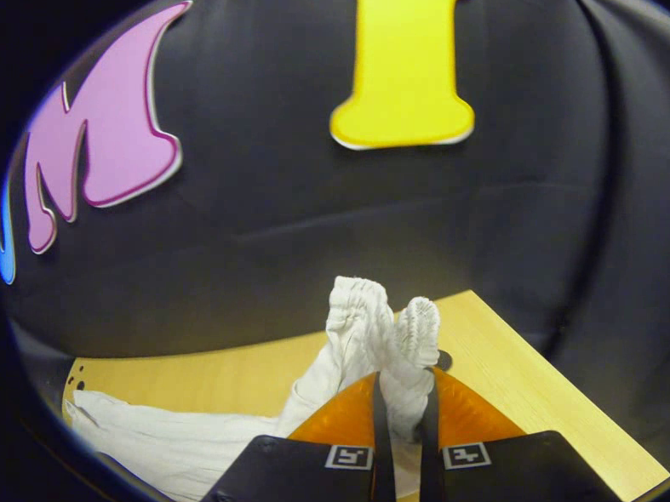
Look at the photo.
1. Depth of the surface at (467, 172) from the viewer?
271 mm
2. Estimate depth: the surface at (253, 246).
293 mm
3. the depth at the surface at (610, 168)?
258 mm
